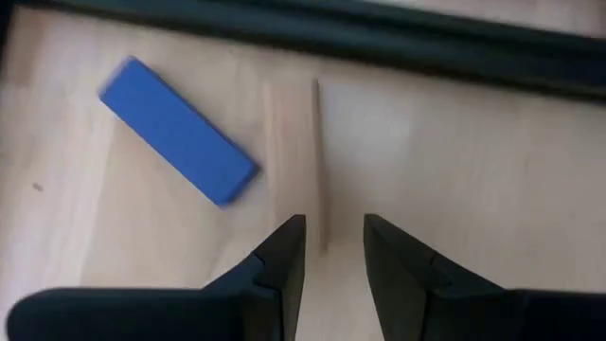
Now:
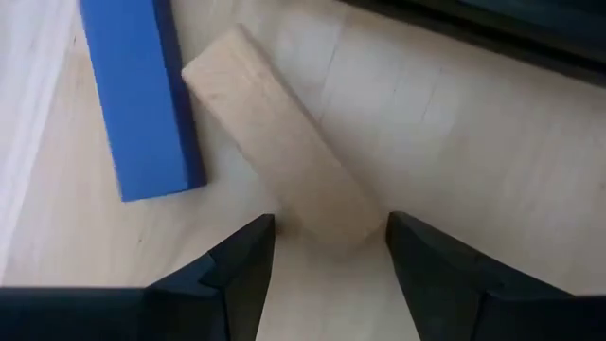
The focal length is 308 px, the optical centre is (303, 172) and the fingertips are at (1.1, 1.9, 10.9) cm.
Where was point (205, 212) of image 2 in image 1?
[235, 226]
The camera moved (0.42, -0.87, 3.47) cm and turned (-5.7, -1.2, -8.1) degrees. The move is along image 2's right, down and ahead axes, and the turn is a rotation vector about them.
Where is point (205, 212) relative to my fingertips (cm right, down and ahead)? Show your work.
Match in image 1: (235, 226)
Lens distortion: small
Corrected for the turn = (235, 226) rotated by (5.7, 1.2, 8.1) degrees = (238, 185)
Shift in x = 238 - 205 = 33 px
Pixels from centre = 238 - 303 = -65 px
Depth = (focal length × move right - pixels from centre × move ahead) / shift = (308 × 0.42 - (-65) × 3.47) / 33 = (129.36 - (-225.55)) / 33 = 354.91 / 33 = 10.8 cm
Right of the camera = (x - centre x) × depth / focal length = (205 - 303) × 10.8 / 308 = -3.4 cm
Down from the camera = (y - centre y) × depth / focal length = (212 - 172) × 10.8 / 308 = 1.4 cm
Offset = (right, down, depth) - fingertips = (-3.4, 1.4, 10.8) - (1.1, 1.9, 10.9) = (-4.5, -0.5, -0.1) cm
Between the fingers? maybe
